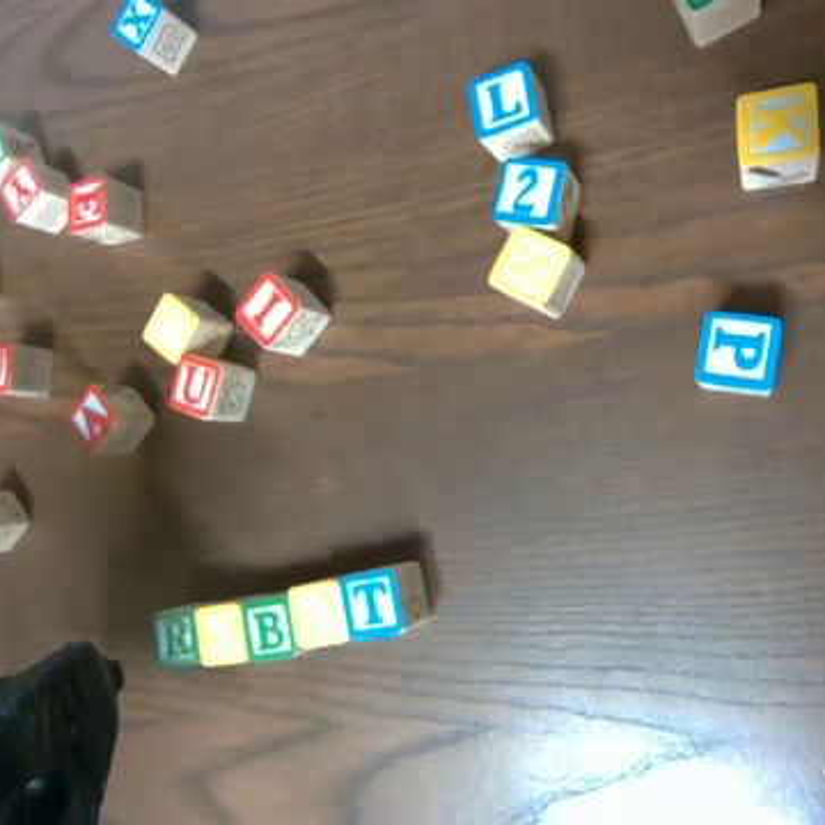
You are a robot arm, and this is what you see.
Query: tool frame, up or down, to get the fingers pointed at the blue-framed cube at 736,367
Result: down
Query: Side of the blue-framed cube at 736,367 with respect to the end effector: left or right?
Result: right
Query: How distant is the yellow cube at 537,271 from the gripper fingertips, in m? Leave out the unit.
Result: 0.257
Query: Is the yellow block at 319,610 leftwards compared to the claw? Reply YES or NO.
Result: YES
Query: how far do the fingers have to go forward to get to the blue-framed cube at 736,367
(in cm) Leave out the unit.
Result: 20.5
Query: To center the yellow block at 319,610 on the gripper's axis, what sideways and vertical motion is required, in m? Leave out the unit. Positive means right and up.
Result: (-0.073, -0.168)
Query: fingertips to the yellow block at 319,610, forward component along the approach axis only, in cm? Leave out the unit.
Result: 21.5
